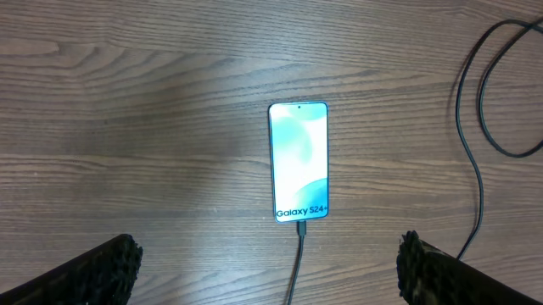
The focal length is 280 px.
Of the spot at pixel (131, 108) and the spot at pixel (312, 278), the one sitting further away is the spot at pixel (312, 278).
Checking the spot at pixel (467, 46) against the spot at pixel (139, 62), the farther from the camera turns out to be the spot at pixel (467, 46).
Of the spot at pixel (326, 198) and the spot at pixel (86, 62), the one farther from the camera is the spot at pixel (326, 198).
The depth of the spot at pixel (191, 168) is 13.5 inches.
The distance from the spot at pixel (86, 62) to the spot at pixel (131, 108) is 2.6 inches.
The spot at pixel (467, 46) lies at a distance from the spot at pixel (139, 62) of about 16.8 inches.
